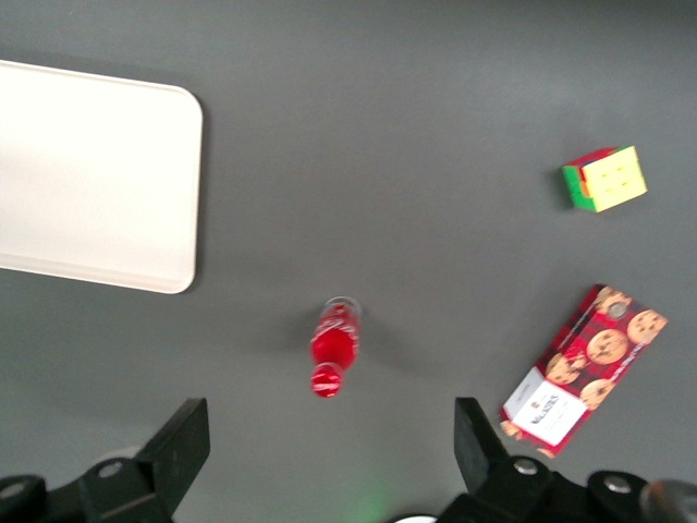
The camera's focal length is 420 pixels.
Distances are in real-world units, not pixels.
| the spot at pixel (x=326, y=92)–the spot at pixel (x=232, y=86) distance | 11.6 centimetres. |
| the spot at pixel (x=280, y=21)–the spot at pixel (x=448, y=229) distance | 32.5 centimetres. |
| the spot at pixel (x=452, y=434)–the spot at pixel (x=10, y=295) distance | 66.7 centimetres. |
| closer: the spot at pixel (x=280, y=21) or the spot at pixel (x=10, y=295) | The spot at pixel (x=280, y=21). |
